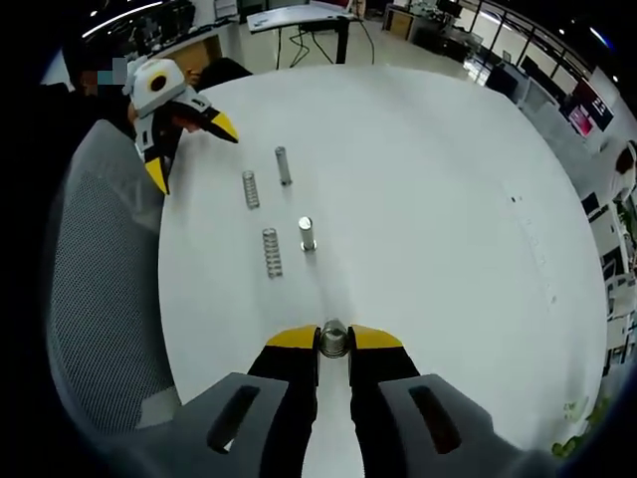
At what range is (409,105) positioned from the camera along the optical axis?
1.175ft

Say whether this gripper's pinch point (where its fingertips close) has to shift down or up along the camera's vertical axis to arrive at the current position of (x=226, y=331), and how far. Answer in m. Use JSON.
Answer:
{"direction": "down", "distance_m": 0.039}

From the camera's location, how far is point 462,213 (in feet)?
0.840

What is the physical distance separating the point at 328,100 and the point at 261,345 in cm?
41.2

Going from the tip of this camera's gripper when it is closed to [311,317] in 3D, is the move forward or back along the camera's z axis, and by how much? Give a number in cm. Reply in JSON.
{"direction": "forward", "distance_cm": 7.5}

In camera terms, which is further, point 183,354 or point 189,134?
point 189,134

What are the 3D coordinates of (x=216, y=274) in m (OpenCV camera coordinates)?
(-0.123, 0.043, 0.214)

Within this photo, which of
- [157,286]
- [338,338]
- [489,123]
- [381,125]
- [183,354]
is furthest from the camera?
[489,123]

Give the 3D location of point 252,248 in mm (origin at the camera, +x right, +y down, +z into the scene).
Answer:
(-82, 14, 227)

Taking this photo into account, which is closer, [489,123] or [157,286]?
[157,286]

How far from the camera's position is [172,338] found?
17.9 centimetres

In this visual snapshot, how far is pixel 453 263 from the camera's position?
226 mm

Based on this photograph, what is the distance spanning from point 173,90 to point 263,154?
0.559ft

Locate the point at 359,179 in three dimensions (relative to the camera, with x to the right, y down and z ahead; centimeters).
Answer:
(4.5, -7.4, 26.9)

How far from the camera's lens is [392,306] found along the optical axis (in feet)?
0.675

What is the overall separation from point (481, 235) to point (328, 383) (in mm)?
275

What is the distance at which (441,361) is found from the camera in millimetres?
179

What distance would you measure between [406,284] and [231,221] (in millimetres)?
217

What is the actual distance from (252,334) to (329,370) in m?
0.087

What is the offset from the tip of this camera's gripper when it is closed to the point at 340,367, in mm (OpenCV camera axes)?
(11, 69, 54)

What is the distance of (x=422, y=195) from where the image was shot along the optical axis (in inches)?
10.40

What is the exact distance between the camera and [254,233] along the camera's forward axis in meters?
0.234

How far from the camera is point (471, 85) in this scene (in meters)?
0.480

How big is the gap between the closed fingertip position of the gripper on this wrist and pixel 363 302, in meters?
0.089

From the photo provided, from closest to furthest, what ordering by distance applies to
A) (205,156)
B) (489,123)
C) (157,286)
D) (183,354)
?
(183,354), (157,286), (205,156), (489,123)

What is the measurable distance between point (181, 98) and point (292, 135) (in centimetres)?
18.4

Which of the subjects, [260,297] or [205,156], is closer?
[260,297]
